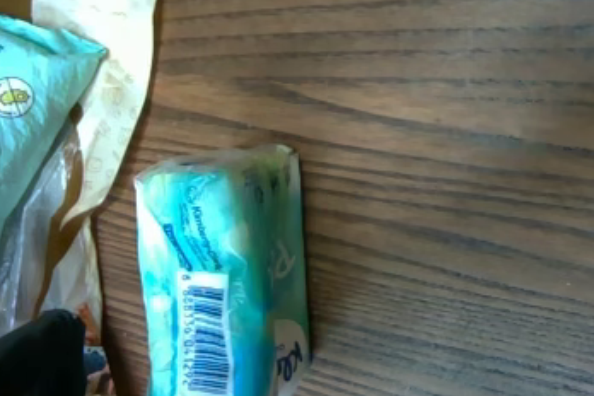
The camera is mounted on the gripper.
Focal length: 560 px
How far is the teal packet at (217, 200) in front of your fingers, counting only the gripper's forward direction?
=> 1.6 in
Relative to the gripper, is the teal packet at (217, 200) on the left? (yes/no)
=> yes
